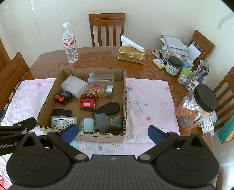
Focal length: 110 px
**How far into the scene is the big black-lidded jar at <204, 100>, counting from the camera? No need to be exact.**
21 cm

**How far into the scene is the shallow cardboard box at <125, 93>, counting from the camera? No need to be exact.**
31 cm

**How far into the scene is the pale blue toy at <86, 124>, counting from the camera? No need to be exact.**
30 cm

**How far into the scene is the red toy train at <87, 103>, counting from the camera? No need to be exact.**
32 cm

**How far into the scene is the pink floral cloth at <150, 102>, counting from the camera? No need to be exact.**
38 cm

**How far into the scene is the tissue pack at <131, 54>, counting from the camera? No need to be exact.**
49 cm

